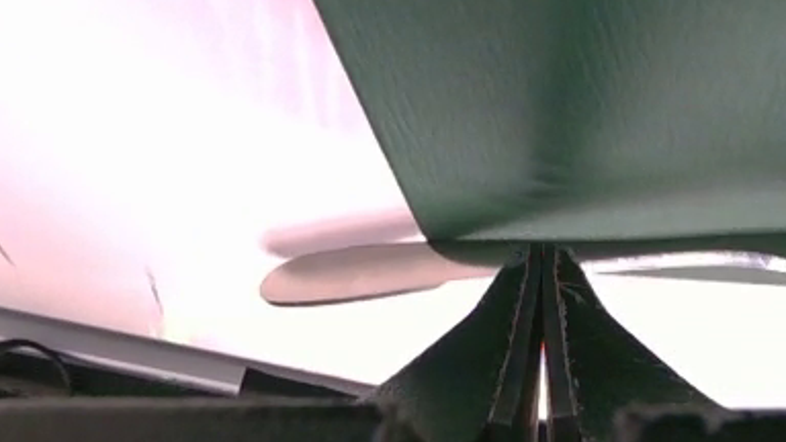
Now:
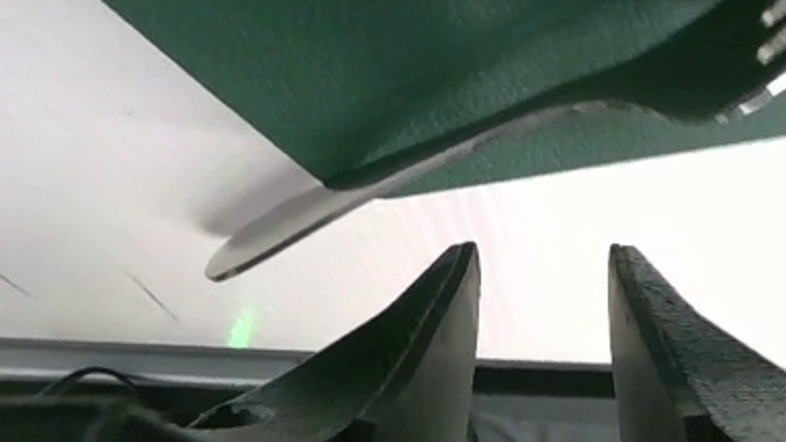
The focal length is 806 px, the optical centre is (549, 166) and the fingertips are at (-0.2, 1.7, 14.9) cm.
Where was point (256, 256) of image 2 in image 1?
[342, 297]
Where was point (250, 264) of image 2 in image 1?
[329, 302]
